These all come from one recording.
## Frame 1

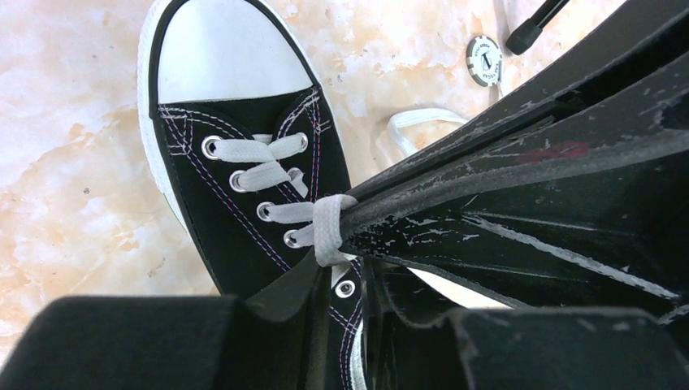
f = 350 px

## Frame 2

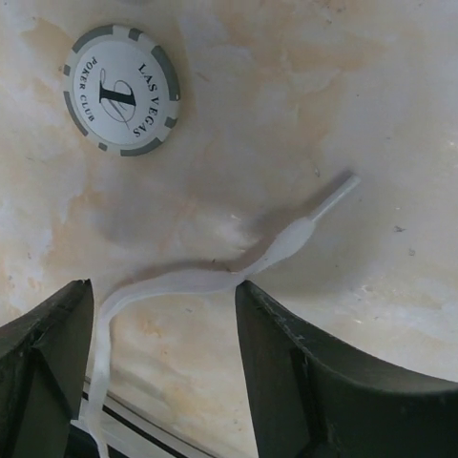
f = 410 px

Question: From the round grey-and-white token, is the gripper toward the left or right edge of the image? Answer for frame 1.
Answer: left

